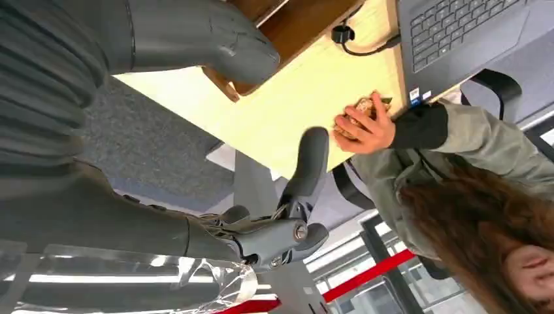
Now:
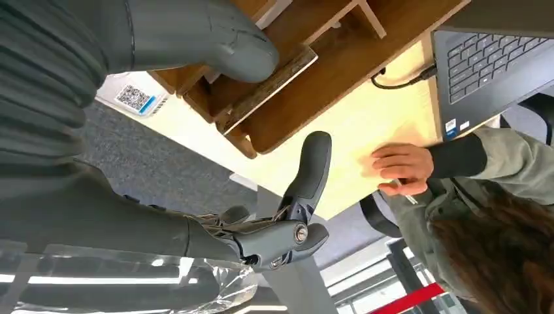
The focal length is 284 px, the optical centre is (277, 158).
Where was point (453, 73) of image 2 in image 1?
[416, 42]
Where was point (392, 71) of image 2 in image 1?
[361, 37]
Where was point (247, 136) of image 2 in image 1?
[228, 81]
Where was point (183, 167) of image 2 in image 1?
[158, 147]
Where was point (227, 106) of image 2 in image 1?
hidden
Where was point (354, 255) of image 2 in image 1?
[329, 233]
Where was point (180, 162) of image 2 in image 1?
[155, 142]
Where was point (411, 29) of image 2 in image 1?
out of view
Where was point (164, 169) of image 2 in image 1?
[138, 149]
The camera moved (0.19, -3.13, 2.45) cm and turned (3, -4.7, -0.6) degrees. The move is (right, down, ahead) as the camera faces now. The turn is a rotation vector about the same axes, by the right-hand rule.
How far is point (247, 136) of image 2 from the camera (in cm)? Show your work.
Same point in image 1: (228, 81)
Lens distortion: small
Corrected for the turn = (228, 81) rotated by (-3, 4.7, 0.6) degrees = (253, 97)
Disparity in y = 97 - 136 = -39 px
Pixels from centre = 97 - 158 = -61 px
Depth = (focal length · move down - pixels from centre · move ahead) / disparity = (284 · (-3.13) - (-61) · 2.45) / (-39) = (-888.92 - (-149.45)) / (-39) = -739.47 / (-39) = 19.0 cm
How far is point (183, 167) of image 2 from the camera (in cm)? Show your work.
Same point in image 1: (158, 147)
Lens distortion: small
Corrected for the turn = (158, 147) rotated by (-3, 4.7, 0.6) degrees = (185, 161)
Disparity in y = 161 - 167 = -6 px, too small to triangulate
Depth by eye ≈ 143.6 cm
